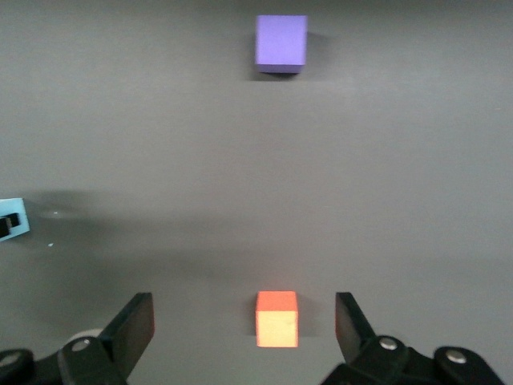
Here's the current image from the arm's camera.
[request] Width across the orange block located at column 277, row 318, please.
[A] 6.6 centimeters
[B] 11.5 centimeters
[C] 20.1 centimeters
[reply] A
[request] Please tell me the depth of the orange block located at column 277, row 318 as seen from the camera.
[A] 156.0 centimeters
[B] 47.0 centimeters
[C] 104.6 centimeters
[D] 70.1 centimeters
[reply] B
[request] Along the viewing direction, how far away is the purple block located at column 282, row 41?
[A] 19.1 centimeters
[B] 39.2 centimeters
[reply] B
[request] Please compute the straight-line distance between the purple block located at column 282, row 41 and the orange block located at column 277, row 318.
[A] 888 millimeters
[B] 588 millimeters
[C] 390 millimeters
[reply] C
